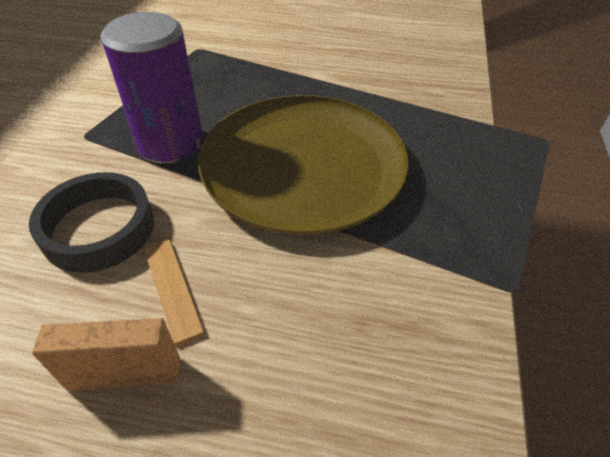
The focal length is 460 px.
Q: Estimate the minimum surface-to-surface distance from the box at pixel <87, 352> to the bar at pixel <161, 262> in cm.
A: approx. 0.9 cm
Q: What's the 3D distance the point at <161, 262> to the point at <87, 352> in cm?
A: approx. 11.1 cm
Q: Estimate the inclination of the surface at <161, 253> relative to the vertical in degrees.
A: approx. 90°
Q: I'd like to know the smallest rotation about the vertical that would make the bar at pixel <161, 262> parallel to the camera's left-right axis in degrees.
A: approx. 64°
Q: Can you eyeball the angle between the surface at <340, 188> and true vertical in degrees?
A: approx. 90°
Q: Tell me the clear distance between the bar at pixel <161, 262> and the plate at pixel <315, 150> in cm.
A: approx. 5.0 cm
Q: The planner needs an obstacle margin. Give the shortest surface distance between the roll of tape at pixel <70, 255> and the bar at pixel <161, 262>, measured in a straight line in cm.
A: approx. 0.5 cm
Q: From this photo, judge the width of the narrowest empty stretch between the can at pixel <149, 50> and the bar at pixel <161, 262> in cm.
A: approx. 9.9 cm
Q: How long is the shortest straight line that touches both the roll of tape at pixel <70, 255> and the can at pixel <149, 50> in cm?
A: approx. 4.1 cm
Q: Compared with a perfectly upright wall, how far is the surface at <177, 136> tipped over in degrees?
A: approx. 0°
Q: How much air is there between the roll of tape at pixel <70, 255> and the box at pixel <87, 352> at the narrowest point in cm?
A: approx. 7.9 cm
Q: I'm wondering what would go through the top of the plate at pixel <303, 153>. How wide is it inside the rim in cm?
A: approx. 19.3 cm
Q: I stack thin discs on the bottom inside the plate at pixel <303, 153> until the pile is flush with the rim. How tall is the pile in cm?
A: approx. 1.6 cm
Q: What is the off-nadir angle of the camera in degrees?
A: approx. 42°
